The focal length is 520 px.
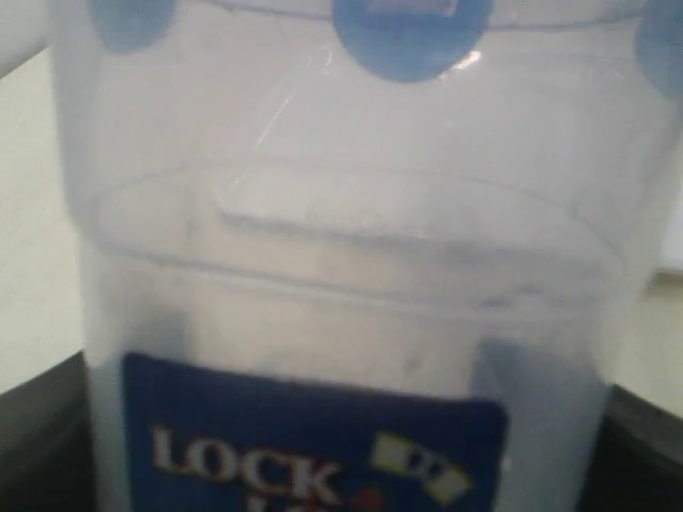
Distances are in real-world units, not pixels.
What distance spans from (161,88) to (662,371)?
0.28 metres

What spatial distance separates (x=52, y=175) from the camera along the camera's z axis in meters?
0.31

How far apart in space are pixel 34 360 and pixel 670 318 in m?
0.25

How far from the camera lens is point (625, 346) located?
0.19 meters

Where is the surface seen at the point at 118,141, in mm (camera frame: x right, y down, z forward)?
(-125, -51, 299)

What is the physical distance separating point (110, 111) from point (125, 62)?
0.03m

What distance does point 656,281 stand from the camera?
0.698ft

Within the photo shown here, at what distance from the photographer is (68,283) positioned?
0.25m

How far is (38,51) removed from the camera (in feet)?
1.53

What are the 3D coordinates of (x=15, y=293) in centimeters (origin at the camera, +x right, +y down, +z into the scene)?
(-14.9, 2.8, 24.5)

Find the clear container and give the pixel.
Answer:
(342, 300)

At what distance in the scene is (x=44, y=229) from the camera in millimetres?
277

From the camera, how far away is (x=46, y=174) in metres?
0.32

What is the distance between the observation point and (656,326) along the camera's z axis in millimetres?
198
